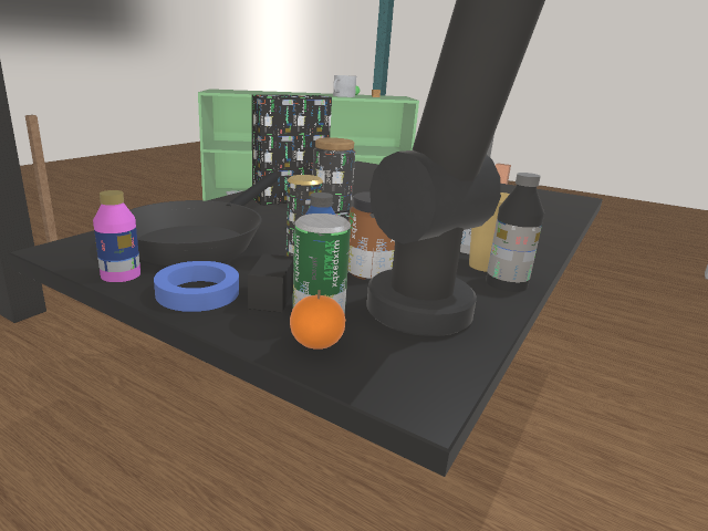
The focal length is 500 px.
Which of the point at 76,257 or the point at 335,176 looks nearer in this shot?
the point at 76,257

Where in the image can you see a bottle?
[516, 236]

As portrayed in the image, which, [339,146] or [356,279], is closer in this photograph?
[356,279]

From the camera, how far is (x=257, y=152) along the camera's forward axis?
41.24 inches

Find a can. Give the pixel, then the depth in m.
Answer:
(321,257), 0.564 m

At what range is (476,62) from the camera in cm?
48.2

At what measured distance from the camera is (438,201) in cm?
52.6

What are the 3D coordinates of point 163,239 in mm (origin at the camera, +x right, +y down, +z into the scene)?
(-325, -44, 822)

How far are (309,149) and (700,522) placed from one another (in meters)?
1.314

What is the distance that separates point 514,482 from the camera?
1362 millimetres

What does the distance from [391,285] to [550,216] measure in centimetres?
64.0

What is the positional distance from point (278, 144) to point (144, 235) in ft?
1.157

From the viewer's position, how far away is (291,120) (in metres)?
1.035

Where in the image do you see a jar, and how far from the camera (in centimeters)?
(335,169), 100.2 centimeters

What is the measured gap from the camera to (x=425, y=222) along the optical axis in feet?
1.768

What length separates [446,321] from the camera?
0.586 m

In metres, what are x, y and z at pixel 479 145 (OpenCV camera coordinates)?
(0.130, -0.125, 0.530)

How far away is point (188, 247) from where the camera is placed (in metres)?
0.704

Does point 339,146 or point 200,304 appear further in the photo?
point 339,146

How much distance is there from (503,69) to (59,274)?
624 mm
